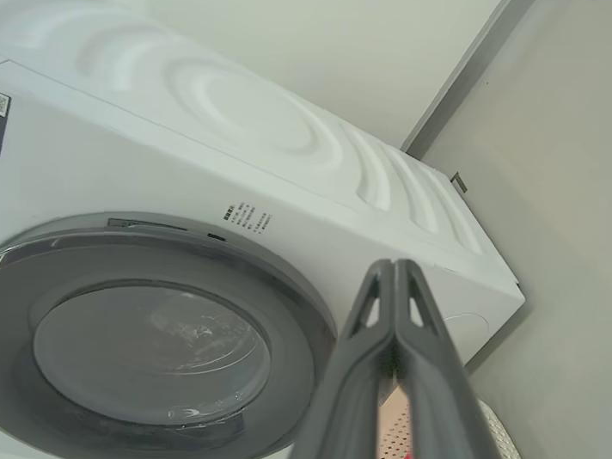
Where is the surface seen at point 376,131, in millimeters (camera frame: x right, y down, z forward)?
(173, -239, 1031)

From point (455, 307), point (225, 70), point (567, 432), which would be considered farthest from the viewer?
point (225, 70)

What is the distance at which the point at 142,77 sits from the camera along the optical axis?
0.537 meters

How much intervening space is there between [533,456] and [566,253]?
284 millimetres

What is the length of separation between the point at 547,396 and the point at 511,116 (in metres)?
0.589

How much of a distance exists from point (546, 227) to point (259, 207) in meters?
0.448

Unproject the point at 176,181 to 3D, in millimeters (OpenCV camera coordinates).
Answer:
(-128, -47, 457)

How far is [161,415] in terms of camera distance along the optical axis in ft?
2.197

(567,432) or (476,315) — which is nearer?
(567,432)

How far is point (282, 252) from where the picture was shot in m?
0.493

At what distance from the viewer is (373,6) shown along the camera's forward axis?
899 mm

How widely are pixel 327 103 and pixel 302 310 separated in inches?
25.48

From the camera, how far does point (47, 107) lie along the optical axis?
0.429 metres

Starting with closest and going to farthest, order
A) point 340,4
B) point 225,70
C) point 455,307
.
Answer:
1. point 455,307
2. point 225,70
3. point 340,4

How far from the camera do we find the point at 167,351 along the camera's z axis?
634 mm

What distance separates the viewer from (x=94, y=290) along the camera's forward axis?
1.706 ft

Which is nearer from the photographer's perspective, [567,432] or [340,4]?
[567,432]

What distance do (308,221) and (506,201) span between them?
1.471 feet

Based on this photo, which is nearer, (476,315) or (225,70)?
(476,315)

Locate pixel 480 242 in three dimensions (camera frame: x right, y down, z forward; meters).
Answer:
(0.284, 0.020, 0.655)

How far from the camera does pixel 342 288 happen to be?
0.515 meters

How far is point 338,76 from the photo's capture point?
0.977 metres

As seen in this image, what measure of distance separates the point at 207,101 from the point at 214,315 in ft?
0.902
